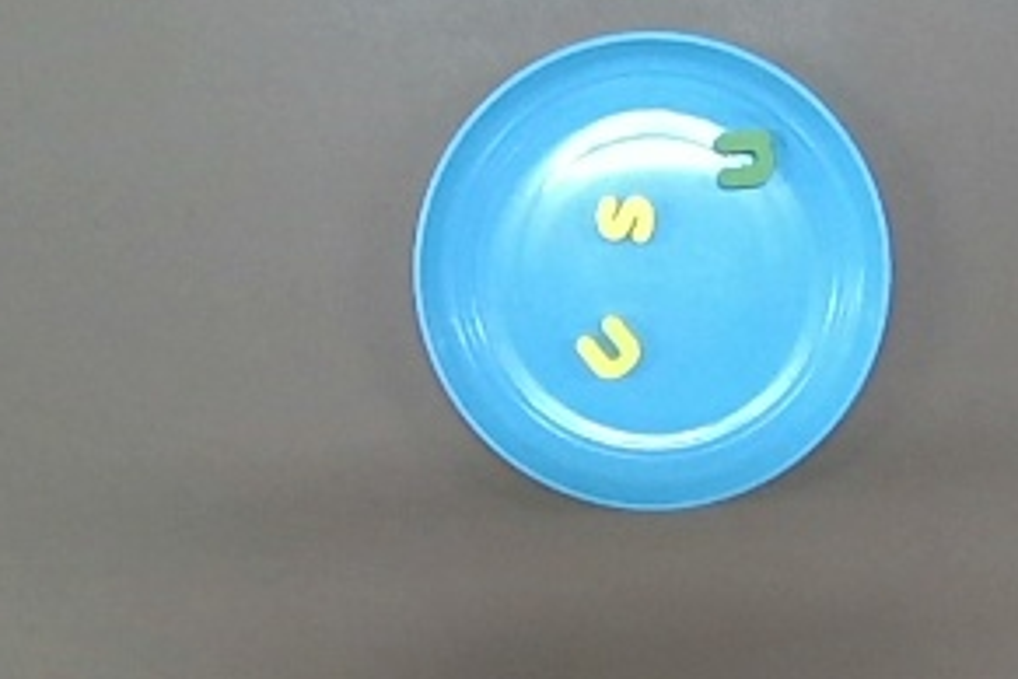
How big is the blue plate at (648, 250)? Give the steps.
Real span ≈ 19.8 cm
Opposite edges: (654, 33), (654, 509)
Span in the image = 509 − 33 = 476 px
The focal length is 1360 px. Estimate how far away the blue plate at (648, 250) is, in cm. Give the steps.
Distance = focal length × real span / span in the image = 1360 × 19.8 / 476 = 56.6 cm
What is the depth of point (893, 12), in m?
0.570
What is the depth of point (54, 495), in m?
0.602
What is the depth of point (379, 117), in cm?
57.5
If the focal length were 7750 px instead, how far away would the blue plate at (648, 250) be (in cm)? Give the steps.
Distance = focal length × real span / span in the image = 7750 × 19.8 / 476 = 322.4 cm
